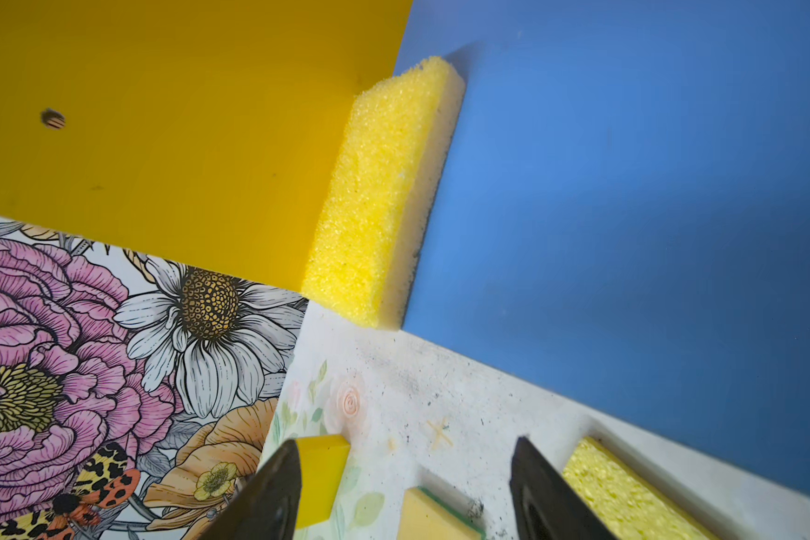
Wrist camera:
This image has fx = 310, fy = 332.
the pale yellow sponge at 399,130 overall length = 4.6 inches
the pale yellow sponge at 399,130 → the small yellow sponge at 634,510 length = 8.8 inches
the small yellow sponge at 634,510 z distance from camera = 6.6 inches
